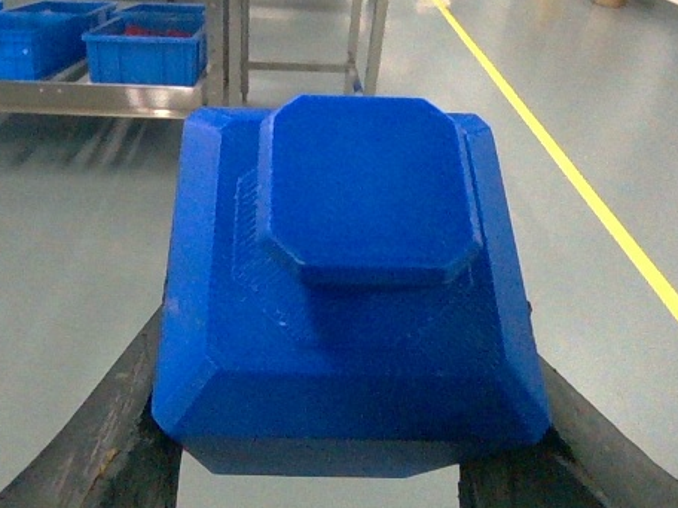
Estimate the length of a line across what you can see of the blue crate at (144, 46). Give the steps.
True size ≈ 36.4 cm
Edges: (86, 46), (204, 46)
Apparent size = 204 - 86 = 118 px
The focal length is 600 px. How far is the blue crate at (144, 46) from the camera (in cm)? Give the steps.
Depth = focal length * true size / apparent size = 600 * 36.4 / 118 = 185.1 cm
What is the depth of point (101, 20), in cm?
244.1
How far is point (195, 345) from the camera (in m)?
0.066
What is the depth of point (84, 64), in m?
2.100
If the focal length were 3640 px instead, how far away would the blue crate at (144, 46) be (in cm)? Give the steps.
Depth = focal length * true size / apparent size = 3640 * 36.4 / 118 = 1122.8 cm
